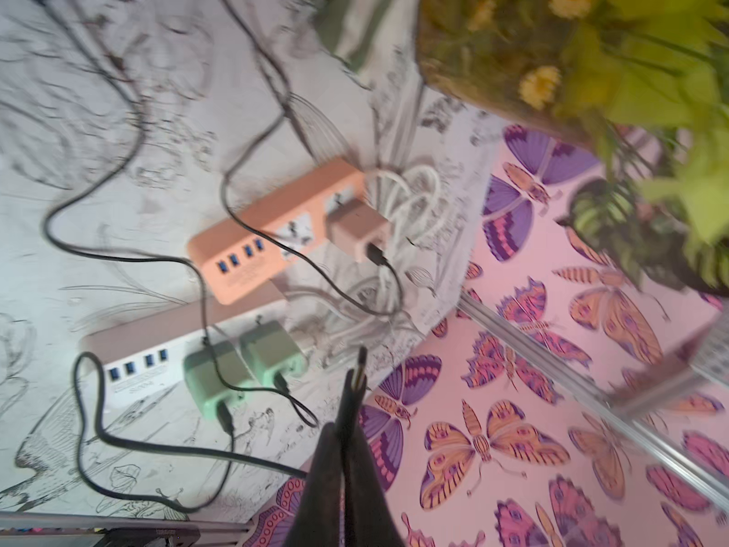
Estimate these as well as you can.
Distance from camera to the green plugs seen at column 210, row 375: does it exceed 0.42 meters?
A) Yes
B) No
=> B) No
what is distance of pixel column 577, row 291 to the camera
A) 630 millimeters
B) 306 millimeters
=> A) 630 millimeters
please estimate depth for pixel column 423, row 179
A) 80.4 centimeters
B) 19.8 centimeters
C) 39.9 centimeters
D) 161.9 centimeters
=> C) 39.9 centimeters
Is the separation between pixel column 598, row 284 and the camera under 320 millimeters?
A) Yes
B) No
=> B) No
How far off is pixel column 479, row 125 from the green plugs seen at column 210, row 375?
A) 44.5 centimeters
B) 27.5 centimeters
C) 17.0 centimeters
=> A) 44.5 centimeters
